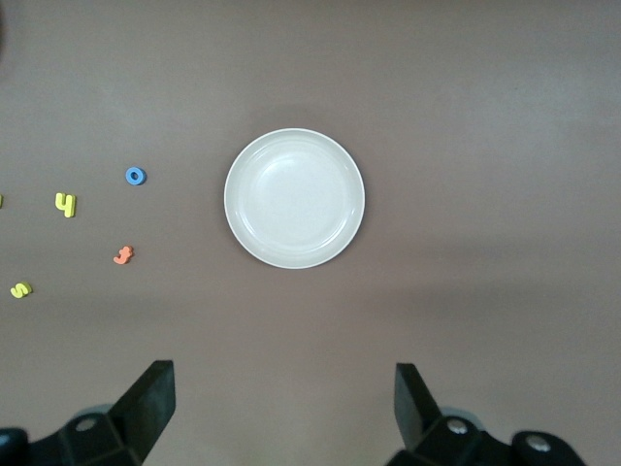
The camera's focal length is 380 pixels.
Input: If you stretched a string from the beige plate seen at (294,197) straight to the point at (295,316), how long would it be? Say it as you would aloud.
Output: Eighteen centimetres
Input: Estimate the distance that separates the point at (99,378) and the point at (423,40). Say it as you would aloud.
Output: Seventy-one centimetres
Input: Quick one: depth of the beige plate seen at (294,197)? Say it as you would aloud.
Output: Fifty-five centimetres
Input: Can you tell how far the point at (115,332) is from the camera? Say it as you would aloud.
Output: Fifty-nine centimetres
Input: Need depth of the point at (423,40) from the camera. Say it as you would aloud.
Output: Fifty-one centimetres
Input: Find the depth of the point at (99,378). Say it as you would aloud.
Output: Sixty centimetres
